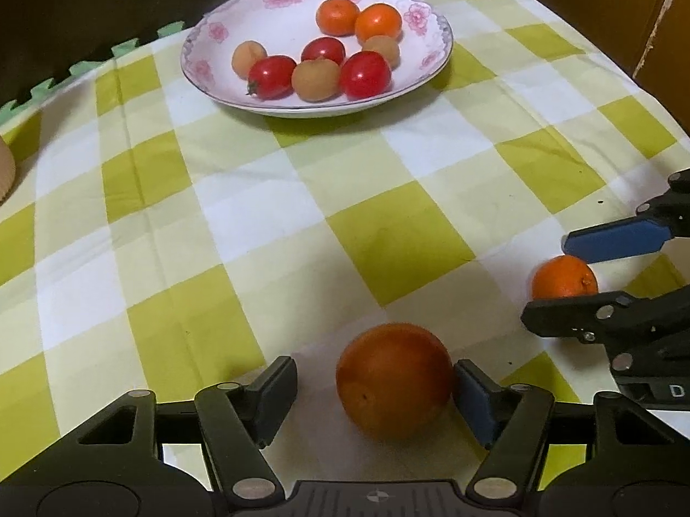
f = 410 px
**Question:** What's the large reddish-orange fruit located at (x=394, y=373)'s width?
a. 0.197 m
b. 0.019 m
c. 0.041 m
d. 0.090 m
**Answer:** c.

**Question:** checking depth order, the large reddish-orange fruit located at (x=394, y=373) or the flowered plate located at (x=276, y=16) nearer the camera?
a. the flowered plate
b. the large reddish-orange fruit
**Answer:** b.

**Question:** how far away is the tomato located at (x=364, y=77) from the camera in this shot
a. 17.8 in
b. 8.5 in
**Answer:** b.

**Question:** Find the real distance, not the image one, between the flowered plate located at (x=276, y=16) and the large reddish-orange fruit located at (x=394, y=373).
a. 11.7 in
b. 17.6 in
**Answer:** a.

